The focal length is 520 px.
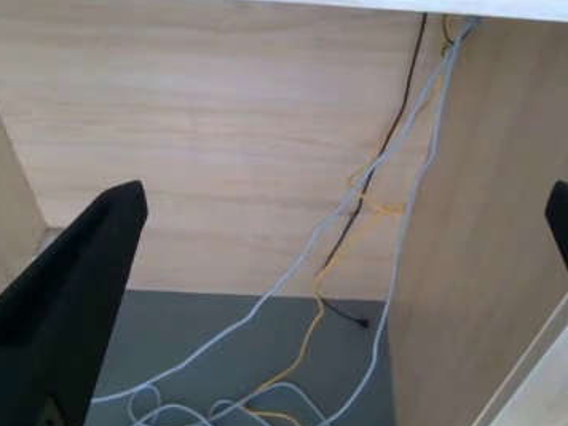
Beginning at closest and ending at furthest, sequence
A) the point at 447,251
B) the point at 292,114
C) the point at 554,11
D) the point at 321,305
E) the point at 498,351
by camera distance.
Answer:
the point at 554,11, the point at 498,351, the point at 447,251, the point at 292,114, the point at 321,305

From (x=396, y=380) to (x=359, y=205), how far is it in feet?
1.250

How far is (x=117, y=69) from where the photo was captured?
0.841 m

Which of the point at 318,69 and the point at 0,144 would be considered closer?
the point at 318,69

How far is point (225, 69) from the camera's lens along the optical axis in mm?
825

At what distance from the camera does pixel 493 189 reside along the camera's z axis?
0.609 metres

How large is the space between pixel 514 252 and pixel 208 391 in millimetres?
760

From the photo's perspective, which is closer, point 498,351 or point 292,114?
point 498,351

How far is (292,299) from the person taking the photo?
1.227 m

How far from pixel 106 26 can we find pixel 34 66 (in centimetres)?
15.1

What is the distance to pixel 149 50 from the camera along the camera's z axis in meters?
0.811

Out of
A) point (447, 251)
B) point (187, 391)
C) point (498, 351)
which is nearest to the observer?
point (498, 351)

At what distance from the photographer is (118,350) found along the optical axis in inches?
45.93

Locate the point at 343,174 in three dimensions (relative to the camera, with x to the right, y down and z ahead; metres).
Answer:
(0.111, -0.068, 0.961)

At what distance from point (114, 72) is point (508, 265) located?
653mm

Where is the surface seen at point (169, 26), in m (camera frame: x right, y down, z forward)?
(-0.167, -0.274, 0.781)

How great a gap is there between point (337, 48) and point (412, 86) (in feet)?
0.436

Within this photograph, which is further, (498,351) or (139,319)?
(139,319)

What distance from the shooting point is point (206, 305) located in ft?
4.010

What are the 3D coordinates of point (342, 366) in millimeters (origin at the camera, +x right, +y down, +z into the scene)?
(128, 336, 1127)

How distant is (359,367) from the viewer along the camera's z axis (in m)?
1.124

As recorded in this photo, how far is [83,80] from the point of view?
0.860 meters

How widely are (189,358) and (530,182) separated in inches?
33.37
